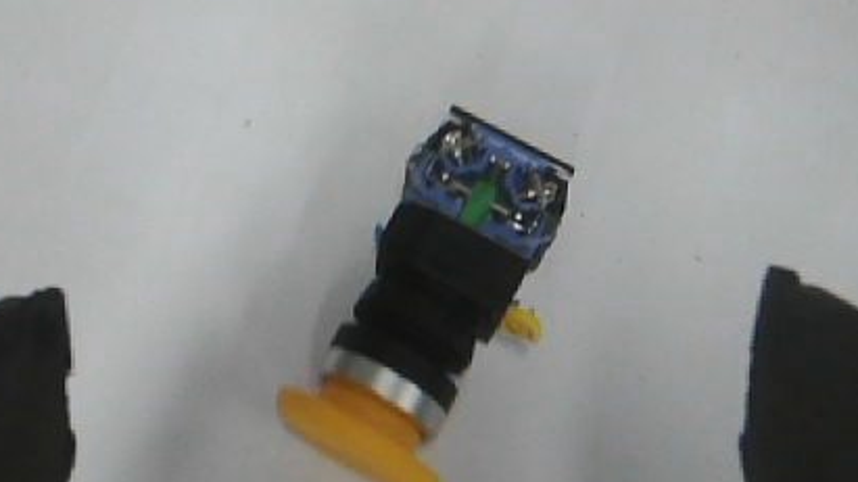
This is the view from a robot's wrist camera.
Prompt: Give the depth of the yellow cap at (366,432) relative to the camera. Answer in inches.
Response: Its depth is about 8.1 inches.

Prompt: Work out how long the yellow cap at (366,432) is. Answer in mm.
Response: It's about 36 millimetres long.

